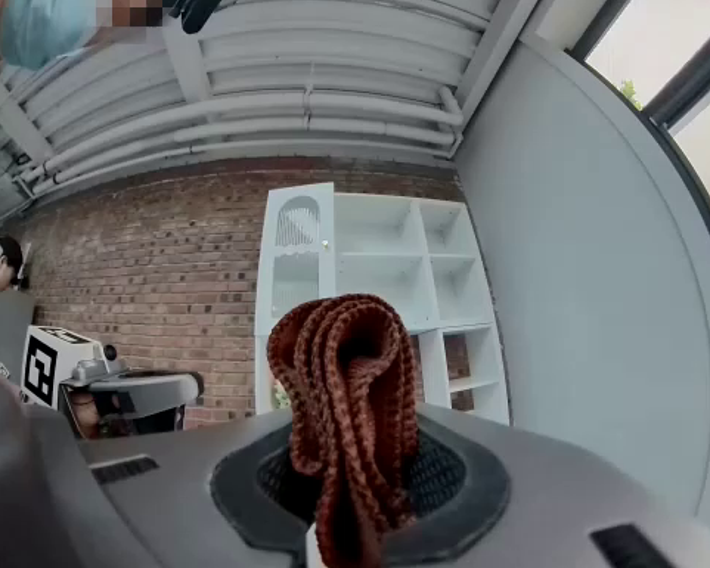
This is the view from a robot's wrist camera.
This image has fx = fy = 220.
the cloth depth value: 0.07 m
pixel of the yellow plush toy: not visible
